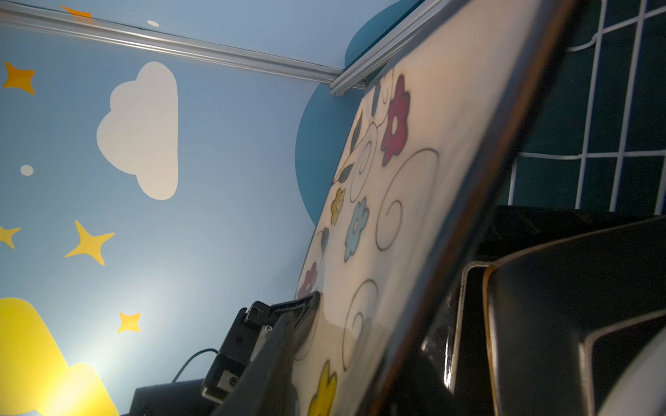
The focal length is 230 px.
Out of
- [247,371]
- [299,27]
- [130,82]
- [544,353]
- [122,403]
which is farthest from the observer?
[122,403]

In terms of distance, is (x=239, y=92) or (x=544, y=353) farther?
(x=239, y=92)

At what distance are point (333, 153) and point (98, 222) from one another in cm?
62.3

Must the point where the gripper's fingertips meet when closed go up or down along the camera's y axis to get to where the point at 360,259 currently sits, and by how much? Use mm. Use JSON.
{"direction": "up", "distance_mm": 24}

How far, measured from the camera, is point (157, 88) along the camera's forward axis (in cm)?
56.7

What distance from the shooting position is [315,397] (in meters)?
0.095

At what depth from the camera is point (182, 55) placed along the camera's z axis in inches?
22.61

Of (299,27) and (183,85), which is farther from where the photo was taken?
(183,85)

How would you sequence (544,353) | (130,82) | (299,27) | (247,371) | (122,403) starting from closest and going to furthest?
(247,371), (544,353), (299,27), (130,82), (122,403)

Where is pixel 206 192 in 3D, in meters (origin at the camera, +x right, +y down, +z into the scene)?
(-0.345, -0.004, 0.631)

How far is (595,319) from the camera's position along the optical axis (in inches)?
4.28

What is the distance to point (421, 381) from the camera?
61 millimetres

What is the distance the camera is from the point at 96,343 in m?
0.581

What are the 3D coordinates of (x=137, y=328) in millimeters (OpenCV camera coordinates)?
(-514, 328, 609)

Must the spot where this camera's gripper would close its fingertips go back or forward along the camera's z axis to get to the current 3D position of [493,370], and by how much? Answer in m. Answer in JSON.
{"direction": "forward", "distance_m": 0.031}

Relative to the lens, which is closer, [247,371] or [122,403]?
[247,371]

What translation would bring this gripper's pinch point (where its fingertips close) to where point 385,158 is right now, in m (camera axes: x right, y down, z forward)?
(0.024, -0.067, 0.017)

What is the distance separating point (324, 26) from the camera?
0.482 m

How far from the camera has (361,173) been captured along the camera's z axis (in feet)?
0.474

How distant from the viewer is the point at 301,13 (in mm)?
446

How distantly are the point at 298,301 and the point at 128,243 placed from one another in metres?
0.631

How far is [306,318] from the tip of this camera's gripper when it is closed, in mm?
63

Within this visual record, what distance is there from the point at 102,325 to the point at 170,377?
0.731 ft

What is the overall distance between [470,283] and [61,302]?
85.1 cm

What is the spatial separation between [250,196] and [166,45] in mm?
389

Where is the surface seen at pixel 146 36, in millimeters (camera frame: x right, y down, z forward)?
(-430, -337, 532)

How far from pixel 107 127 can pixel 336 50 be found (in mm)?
569
